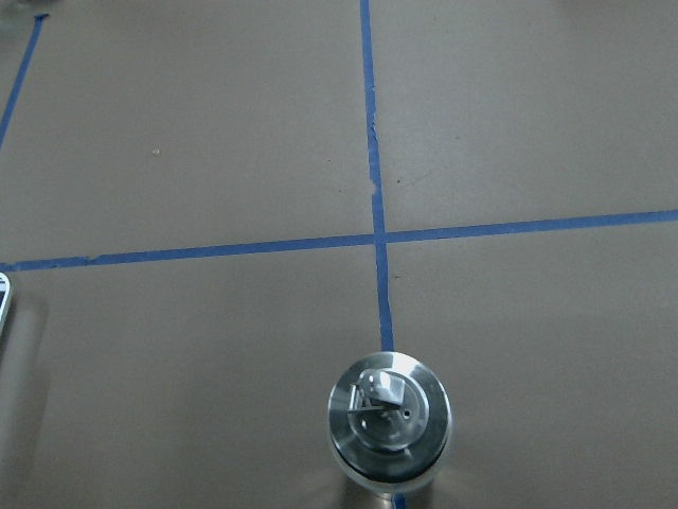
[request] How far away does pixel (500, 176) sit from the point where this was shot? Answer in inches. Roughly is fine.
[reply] 17 inches
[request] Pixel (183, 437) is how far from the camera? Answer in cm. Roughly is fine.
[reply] 37 centimetres
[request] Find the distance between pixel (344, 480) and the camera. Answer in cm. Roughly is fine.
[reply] 34 centimetres
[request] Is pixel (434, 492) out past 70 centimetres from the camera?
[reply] no
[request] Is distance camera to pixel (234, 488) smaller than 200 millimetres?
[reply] no
